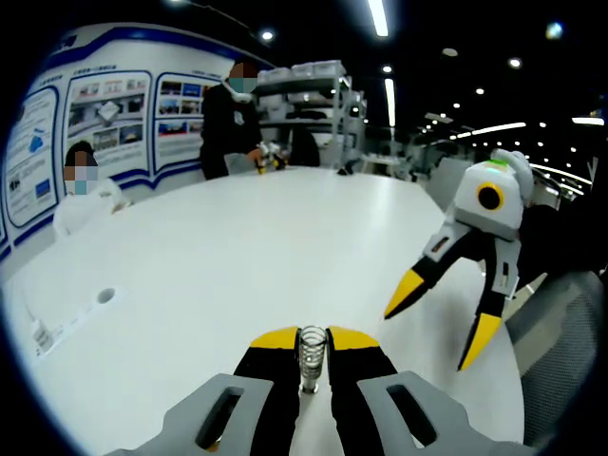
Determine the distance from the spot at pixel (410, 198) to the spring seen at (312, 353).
93.6 centimetres

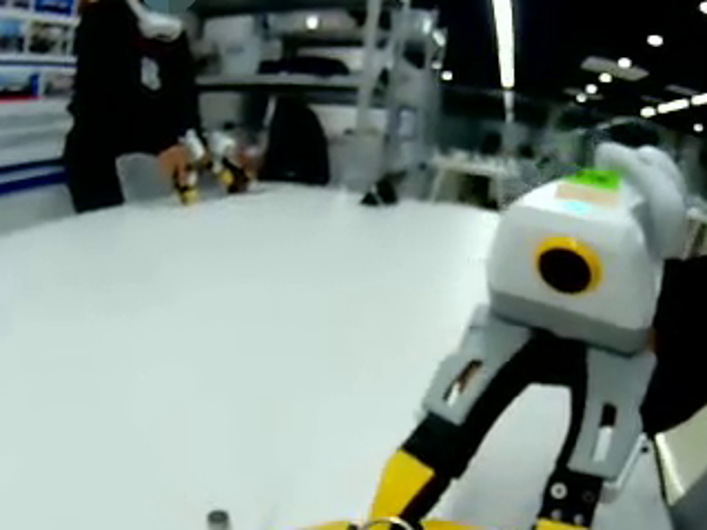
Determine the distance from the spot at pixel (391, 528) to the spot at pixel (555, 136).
596.0 centimetres

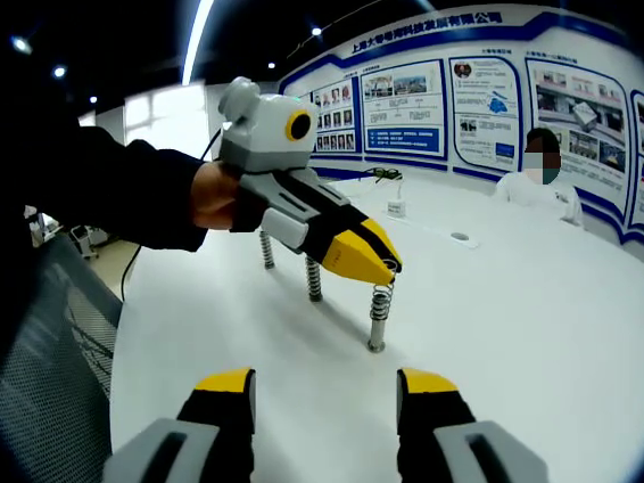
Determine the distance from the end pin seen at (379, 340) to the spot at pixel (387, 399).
5.5 centimetres

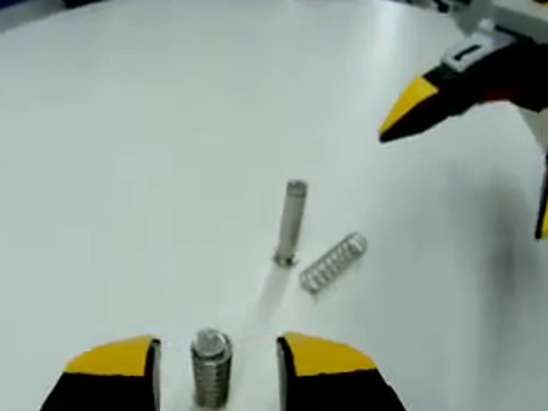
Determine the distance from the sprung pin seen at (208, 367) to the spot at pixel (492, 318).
18.8 centimetres

